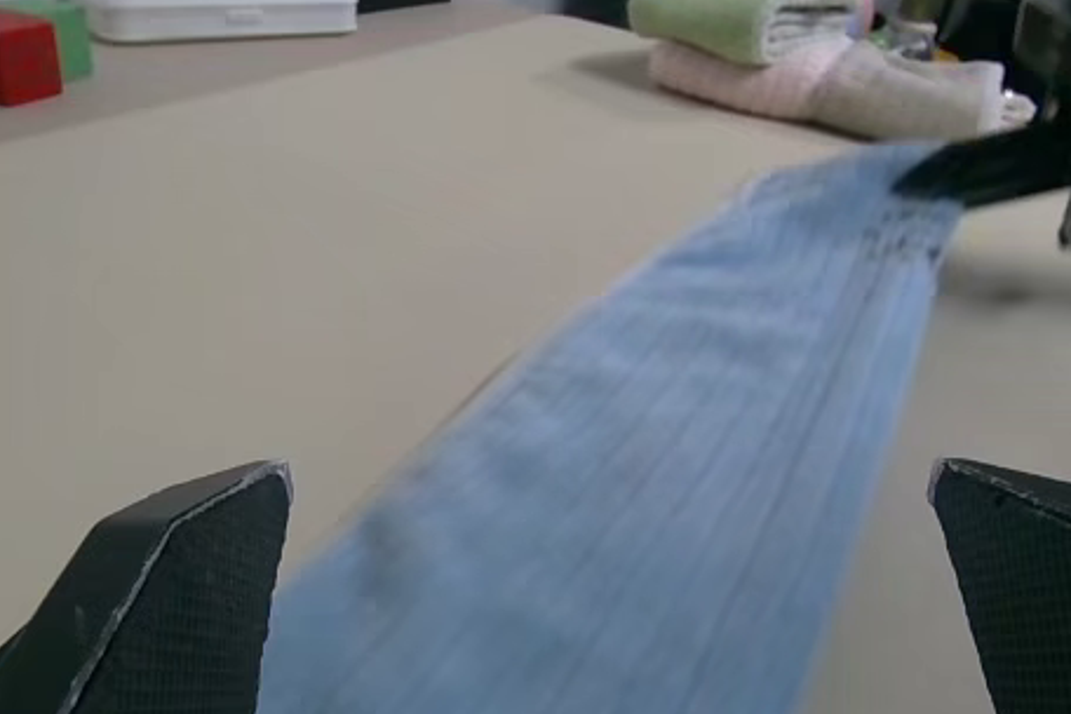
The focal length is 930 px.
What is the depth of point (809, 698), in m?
0.203
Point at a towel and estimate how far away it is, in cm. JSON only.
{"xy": [534, 677], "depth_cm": 19.1}
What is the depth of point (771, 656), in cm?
20.7
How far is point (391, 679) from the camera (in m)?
0.185
